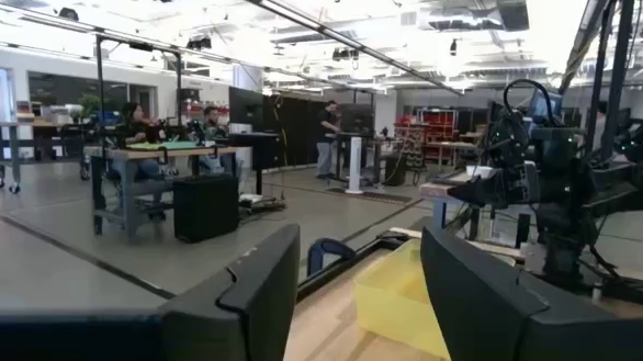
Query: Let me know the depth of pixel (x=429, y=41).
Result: From the lens, pixel (x=429, y=41) is about 500.3 centimeters away.
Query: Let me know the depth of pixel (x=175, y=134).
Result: From the lens, pixel (x=175, y=134) is about 358.2 centimeters away.
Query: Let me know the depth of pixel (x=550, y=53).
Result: From the lens, pixel (x=550, y=53) is about 472.4 centimeters away.
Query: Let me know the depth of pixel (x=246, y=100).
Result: From the lens, pixel (x=246, y=100) is about 475.6 centimeters away.
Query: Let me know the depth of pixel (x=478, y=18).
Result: From the lens, pixel (x=478, y=18) is about 426.7 centimeters away.
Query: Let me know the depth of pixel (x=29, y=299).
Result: From the lens, pixel (x=29, y=299) is about 222.7 centimeters away.
